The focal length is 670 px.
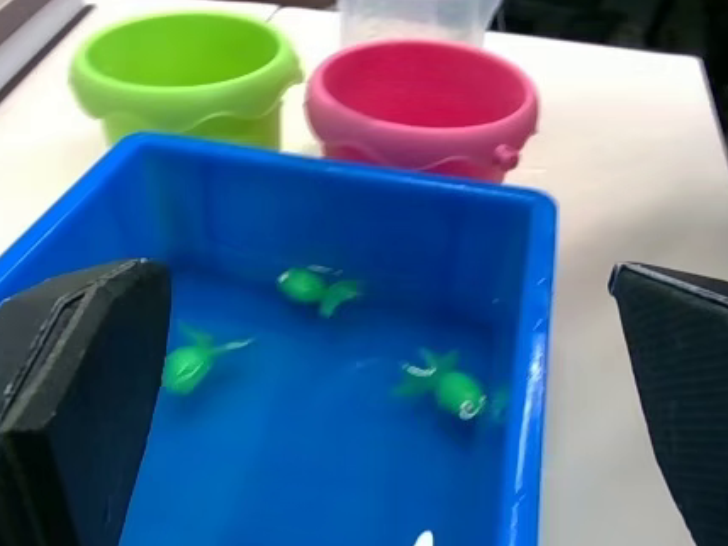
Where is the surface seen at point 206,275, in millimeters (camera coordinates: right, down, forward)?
(-77, 1, 323)

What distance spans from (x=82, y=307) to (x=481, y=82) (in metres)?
0.32

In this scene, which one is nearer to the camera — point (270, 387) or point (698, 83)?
point (270, 387)

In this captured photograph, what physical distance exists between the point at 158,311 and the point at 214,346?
0.21m

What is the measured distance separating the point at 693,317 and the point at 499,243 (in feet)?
0.65

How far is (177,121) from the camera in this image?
0.31 m

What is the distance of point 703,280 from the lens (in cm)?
8.5

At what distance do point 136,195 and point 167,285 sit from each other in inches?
8.43

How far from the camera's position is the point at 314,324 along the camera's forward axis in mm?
303

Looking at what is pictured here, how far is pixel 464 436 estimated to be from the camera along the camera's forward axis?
0.829 feet

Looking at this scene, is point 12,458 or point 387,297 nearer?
point 12,458

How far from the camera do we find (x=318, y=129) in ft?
1.02

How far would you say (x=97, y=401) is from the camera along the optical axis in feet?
0.22

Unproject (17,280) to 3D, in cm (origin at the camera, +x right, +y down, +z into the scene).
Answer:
(-12.1, 0.3, 23.0)

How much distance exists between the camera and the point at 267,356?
28.8cm

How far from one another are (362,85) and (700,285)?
302 millimetres

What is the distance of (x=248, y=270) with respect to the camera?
316 mm

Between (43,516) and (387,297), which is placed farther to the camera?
(387,297)

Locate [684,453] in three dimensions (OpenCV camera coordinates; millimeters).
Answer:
(39, 22, 79)

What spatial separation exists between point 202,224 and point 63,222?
6.9 centimetres

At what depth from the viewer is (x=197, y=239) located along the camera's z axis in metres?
0.31

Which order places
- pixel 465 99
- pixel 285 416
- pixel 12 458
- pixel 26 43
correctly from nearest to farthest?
pixel 12 458 < pixel 285 416 < pixel 465 99 < pixel 26 43

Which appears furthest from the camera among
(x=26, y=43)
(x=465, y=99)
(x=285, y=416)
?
(x=26, y=43)
